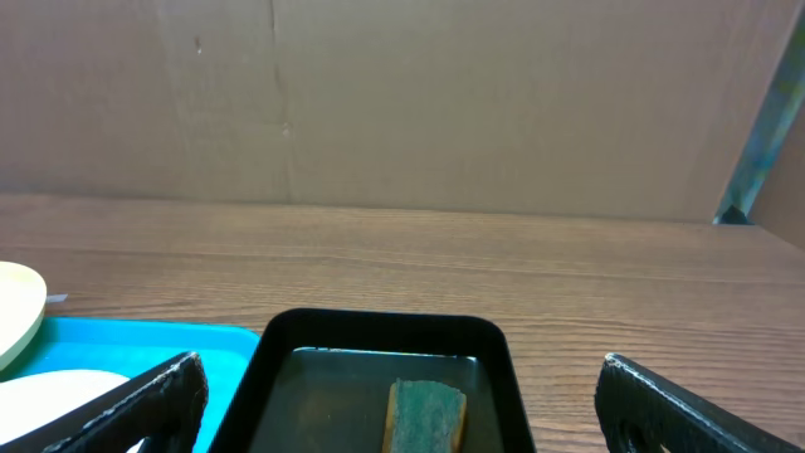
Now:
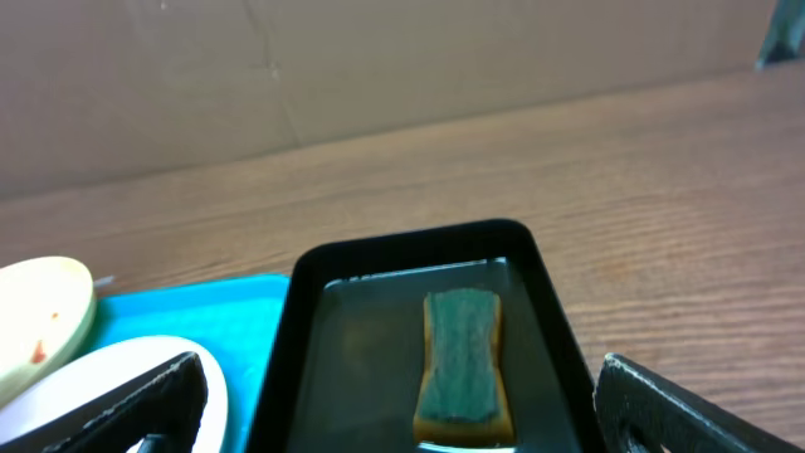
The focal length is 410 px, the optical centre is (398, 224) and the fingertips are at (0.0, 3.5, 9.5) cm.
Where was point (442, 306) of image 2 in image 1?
[409, 395]
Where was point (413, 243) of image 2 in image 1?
[389, 325]
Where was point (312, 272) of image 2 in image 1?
[284, 334]
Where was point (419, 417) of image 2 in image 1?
out of view
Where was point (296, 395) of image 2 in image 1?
out of view
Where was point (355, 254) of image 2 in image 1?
[331, 324]
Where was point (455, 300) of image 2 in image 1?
[423, 391]
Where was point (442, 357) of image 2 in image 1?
[403, 449]
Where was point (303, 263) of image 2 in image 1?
[278, 323]
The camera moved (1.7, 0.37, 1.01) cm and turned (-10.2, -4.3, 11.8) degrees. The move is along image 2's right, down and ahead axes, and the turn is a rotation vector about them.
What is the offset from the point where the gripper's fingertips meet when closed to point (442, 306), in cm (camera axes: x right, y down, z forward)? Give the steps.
Match in image 1: (409, 395)
Lens distortion: small
Without the rotation = (409, 395) rotated by (10.2, 4.3, -11.8) degrees = (464, 307)
Shift in x = 464 - 442 = 22 px
Pixels from centre = 464 - 398 = 66 px
Depth = (focal length * move right - pixels from centre * move ahead) / shift = (410 * 1.7 - 66 * 1.01) / 22 = (697 - 66.66) / 22 = 630.34 / 22 = 28.7 cm
Right of the camera = (x - centre x) * depth / focal length = (442 - 398) * 28.7 / 410 = 3.1 cm
Down from the camera = (y - centre y) * depth / focal length = (306 - 224) * 28.7 / 410 = 5.7 cm
Offset = (right, down, depth) - fingertips = (3.1, 5.7, 28.7) - (0.0, 3.5, 9.5) = (3.1, 2.2, 19.2) cm
Between the fingers? no
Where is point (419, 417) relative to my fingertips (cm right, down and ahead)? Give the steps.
Match in image 1: out of view, so can't triangulate
Depth: about 22.4 cm
Right of the camera = (x - centre x) * depth / focal length = (419 - 398) * 22.4 / 410 = 1.1 cm
Down from the camera = (y - centre y) * depth / focal length = (417 - 224) * 22.4 / 410 = 10.5 cm
Offset = (right, down, depth) - fingertips = (1.1, 10.5, 22.4) - (0.0, 3.5, 9.5) = (1.1, 7.0, 12.9) cm
Between the fingers? no
